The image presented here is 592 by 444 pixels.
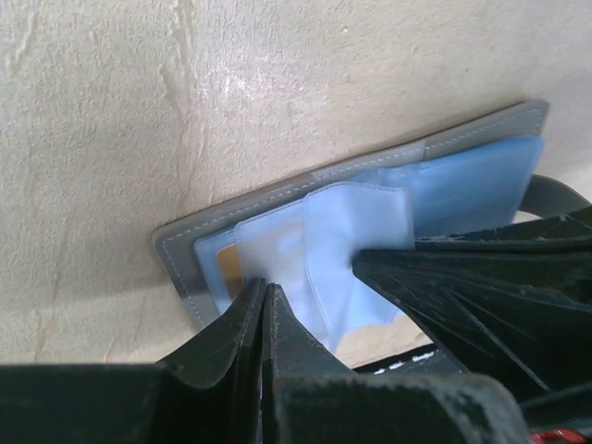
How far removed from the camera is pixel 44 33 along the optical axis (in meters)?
0.085

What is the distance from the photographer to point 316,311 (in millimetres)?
175

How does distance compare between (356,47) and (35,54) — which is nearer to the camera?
(35,54)

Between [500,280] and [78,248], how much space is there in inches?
5.26

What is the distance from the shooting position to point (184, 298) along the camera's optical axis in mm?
147

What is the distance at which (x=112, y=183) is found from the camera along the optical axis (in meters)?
0.112

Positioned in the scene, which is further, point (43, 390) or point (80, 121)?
point (80, 121)

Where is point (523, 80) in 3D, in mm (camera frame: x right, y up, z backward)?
(88, 55, -155)

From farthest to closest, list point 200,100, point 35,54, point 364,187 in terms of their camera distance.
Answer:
point 364,187 > point 200,100 > point 35,54

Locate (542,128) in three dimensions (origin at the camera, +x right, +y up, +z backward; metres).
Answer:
(0.108, 0.041, -0.175)

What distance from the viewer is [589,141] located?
20.1 cm

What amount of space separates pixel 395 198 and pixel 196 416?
121 millimetres

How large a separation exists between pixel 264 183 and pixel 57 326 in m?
0.088

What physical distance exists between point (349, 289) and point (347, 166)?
60 millimetres

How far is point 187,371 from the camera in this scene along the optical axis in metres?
0.070

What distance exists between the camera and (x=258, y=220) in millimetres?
137

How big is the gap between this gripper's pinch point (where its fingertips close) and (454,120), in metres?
0.097

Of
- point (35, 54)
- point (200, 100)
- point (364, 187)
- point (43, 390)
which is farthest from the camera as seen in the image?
point (364, 187)

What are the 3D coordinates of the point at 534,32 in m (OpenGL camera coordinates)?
(0.085, 0.067, -0.143)

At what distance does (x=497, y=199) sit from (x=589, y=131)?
6.9cm

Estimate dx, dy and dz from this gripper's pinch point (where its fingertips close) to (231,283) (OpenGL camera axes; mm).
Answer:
(-13, 2, -1)

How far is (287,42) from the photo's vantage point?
0.108 m

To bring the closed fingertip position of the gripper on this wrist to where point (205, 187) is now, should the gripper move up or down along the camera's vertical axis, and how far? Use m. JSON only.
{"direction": "up", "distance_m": 0.037}

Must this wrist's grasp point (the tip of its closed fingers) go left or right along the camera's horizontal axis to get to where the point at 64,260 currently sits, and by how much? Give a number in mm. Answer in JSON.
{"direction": "left", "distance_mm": 60}

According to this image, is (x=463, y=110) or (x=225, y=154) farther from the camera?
(x=463, y=110)

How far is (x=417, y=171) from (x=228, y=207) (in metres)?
0.072

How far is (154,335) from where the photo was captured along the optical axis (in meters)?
0.158
